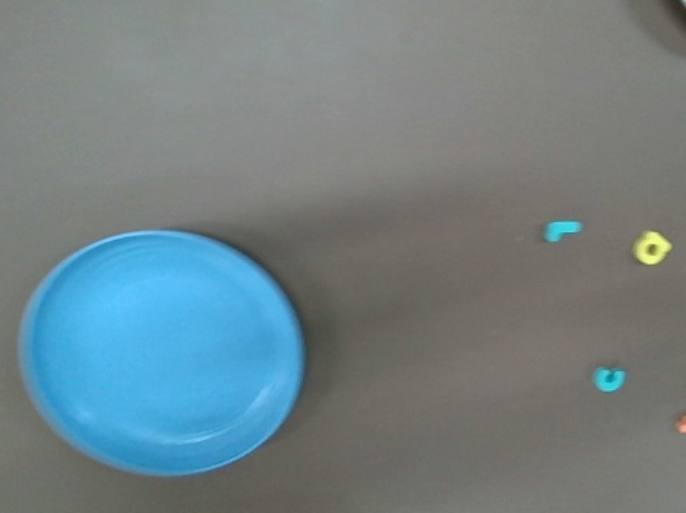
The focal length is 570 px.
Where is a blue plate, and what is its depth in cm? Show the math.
Location: (164, 350)
Edges: (19, 352), (303, 352)
Size in pixels = 303 − 19 = 284 px
Actual size ≈ 20.2 cm
Depth = focal length × actual size / size in pixels = 570 × 20.2 / 284 = 40.5 cm
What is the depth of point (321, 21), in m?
0.39
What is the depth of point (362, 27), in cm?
39.5
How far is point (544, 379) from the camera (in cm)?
51.2
